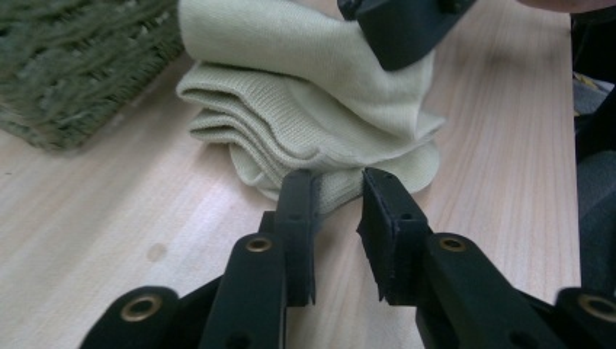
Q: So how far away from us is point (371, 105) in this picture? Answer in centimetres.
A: 8.7
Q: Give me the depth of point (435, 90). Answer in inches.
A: 6.7
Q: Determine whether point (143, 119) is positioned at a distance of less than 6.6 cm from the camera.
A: nope
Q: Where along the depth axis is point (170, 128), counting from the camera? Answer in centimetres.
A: 13.1
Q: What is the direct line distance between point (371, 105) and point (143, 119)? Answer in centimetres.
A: 9.7
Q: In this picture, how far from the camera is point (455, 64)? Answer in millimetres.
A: 184
